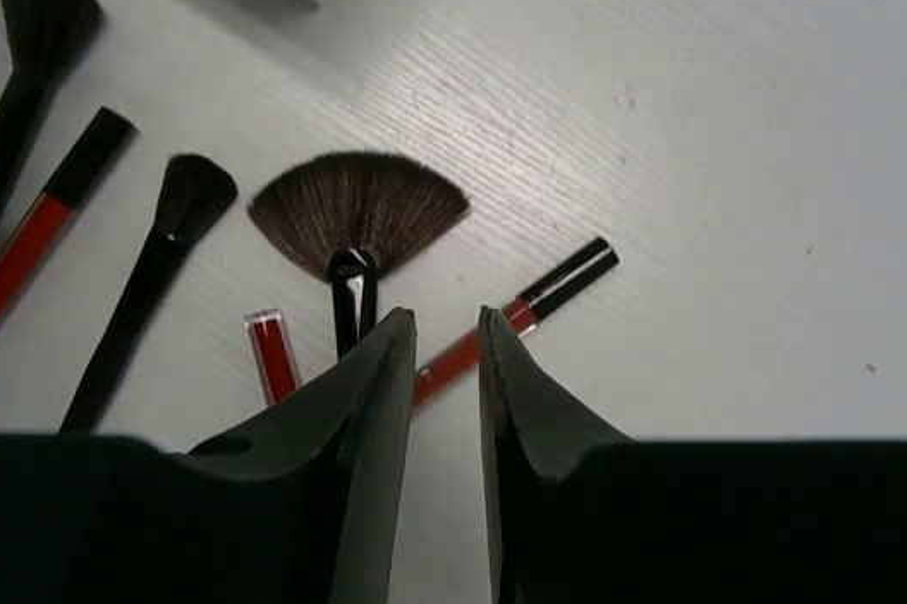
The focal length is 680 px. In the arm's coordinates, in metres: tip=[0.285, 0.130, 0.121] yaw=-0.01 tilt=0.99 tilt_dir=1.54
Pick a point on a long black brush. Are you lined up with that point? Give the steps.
Long black brush: pixel (52, 16)
Going straight down, the gripper lands at: (450, 322)
Error right in the picture: about -0.152 m
Error up in the picture: about 0.113 m
Picture right, in the arm's axes = (cos(yaw), sin(yaw)) = (cos(-0.01), sin(-0.01)) = (1.000, -0.010)
Picture up, in the arm's axes = (-sin(yaw), cos(yaw)) = (0.010, 1.000)
Move = error right * picture right + error up * picture up = -0.152 * (1.000, -0.010) + 0.113 * (0.010, 1.000) = (-0.151, 0.115) m
New position = tip + move = (0.285, 0.130) + (-0.151, 0.115) = (0.134, 0.245) m
Length of the move = sqrt((-0.151)^2 + 0.115^2) = 0.190 m
Lined up (within 0.02 m)? 0.190 >= 0.02, so no
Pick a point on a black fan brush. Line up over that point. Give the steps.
Black fan brush: pixel (349, 215)
Going straight down, the gripper lands at: (450, 322)
Error right in the picture: about -0.038 m
Error up in the picture: about 0.040 m
Picture right, in the arm's axes = (cos(yaw), sin(yaw)) = (cos(-0.01), sin(-0.01)) = (1.000, -0.010)
Picture up, in the arm's axes = (-sin(yaw), cos(yaw)) = (0.010, 1.000)
Move = error right * picture right + error up * picture up = -0.038 * (1.000, -0.010) + 0.040 * (0.010, 1.000) = (-0.038, 0.040) m
New position = tip + move = (0.285, 0.130) + (-0.038, 0.040) = (0.247, 0.170) m
Length of the move = sqrt((-0.038)^2 + 0.040^2) = 0.055 m
Already lined up (within 0.02 m)? 0.055 >= 0.02, so no
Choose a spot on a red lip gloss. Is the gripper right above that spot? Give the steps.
Red lip gloss: pixel (109, 132)
Going straight down, the gripper lands at: (450, 322)
Error right in the picture: about -0.129 m
Error up in the picture: about 0.069 m
Picture right, in the arm's axes = (cos(yaw), sin(yaw)) = (cos(-0.01), sin(-0.01)) = (1.000, -0.010)
Picture up, in the arm's axes = (-sin(yaw), cos(yaw)) = (0.010, 1.000)
Move = error right * picture right + error up * picture up = -0.129 * (1.000, -0.010) + 0.069 * (0.010, 1.000) = (-0.128, 0.070) m
New position = tip + move = (0.285, 0.130) + (-0.128, 0.070) = (0.157, 0.200) m
Length of the move = sqrt((-0.128)^2 + 0.070^2) = 0.146 m
Lined up (within 0.02 m)? 0.146 >= 0.02, so no
